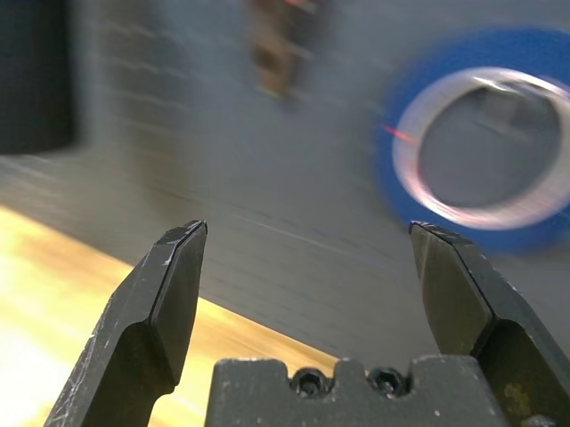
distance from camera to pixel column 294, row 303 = 315 mm
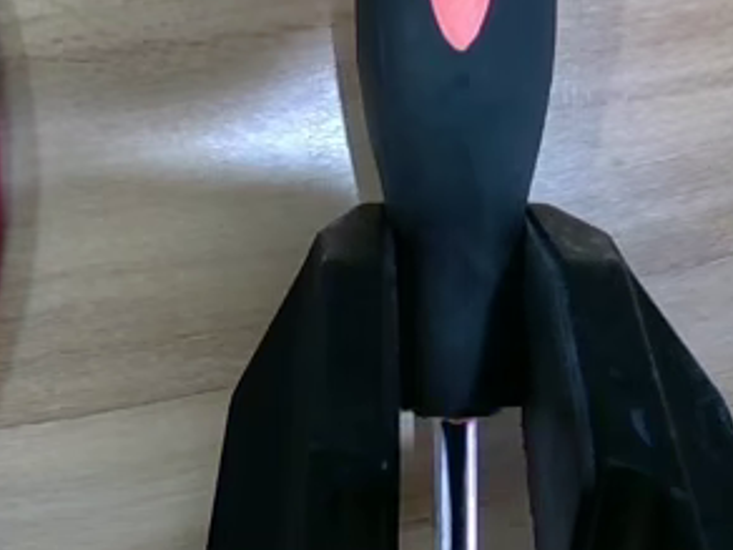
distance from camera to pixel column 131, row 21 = 120 mm
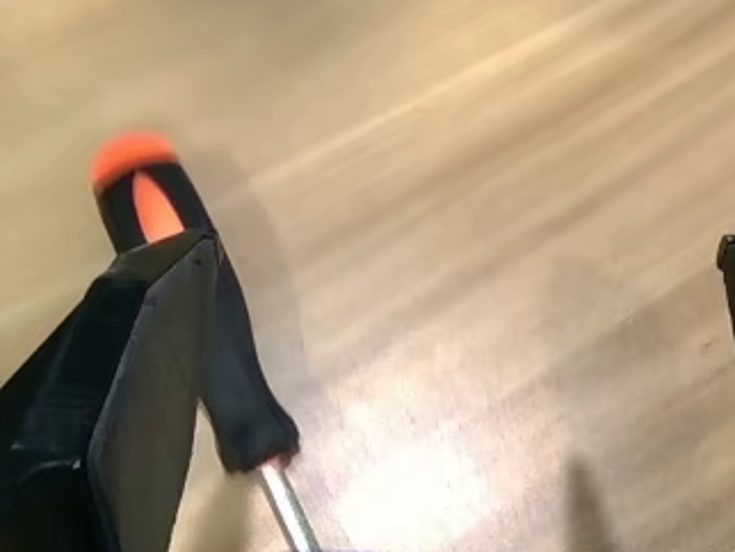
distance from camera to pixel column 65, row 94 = 248 mm
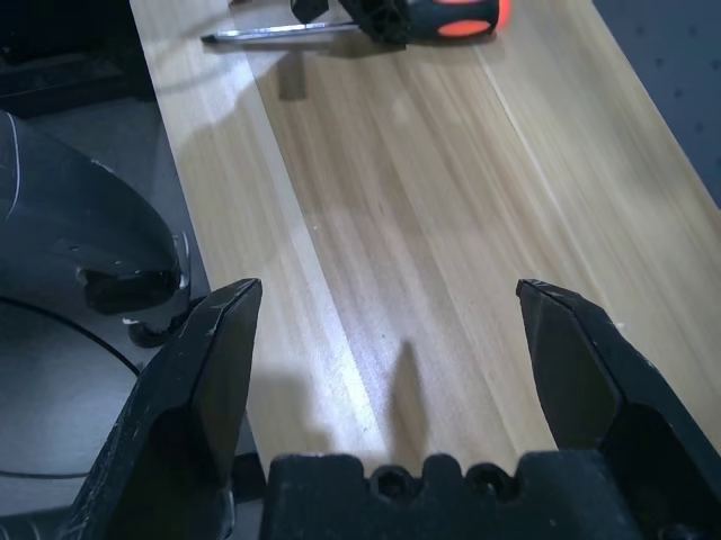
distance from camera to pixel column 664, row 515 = 71 mm
